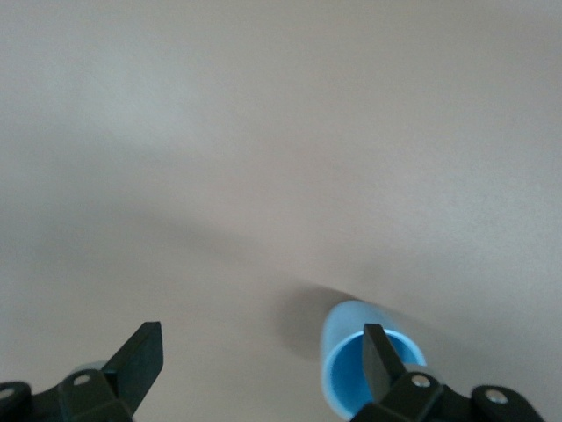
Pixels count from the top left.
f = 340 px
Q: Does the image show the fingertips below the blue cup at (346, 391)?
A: No.
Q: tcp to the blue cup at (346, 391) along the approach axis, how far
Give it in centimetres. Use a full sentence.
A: The approach depth from the fingertips to the blue cup at (346, 391) is about 10.2 centimetres.
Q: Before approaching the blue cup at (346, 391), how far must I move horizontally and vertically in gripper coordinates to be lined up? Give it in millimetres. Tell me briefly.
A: You'd move 61 millimetres to the right and 90 millimetres down.
